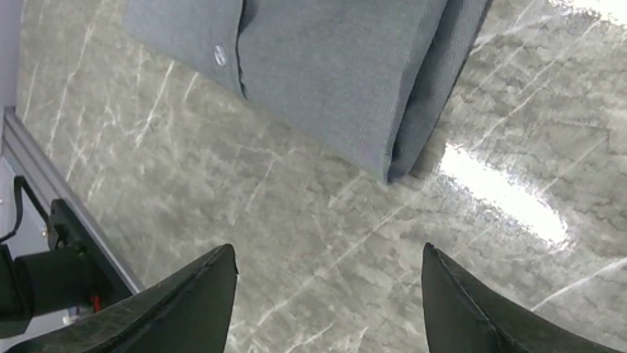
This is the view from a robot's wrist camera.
The Euclidean distance from the gripper fingertips to the grey cloth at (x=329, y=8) is 0.147 m.
